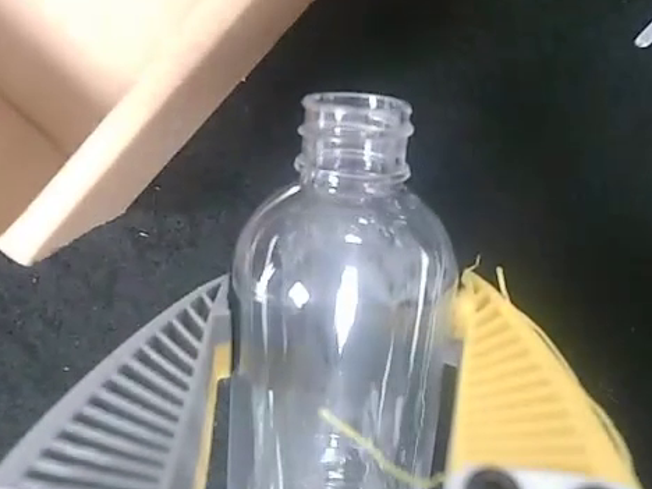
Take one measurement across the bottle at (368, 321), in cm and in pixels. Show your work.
Physical size ≈ 4.1 cm
Edge pixels: (233, 319), (448, 323)
Size in pixels = √((448 − 233)² + (323 − 319)²) = 215 px
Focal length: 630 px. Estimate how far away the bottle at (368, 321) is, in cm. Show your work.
Distance from the camera = focal length × physical size / size in pixels = 630 × 4.1 / 215 = 12.0 cm
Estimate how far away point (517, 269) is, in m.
0.171
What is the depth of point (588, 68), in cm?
16.1
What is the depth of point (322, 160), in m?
0.118
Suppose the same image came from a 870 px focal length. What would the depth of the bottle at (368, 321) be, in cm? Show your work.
Distance from the camera = focal length × physical size / size in pixels = 870 × 4.1 / 215 = 16.6 cm
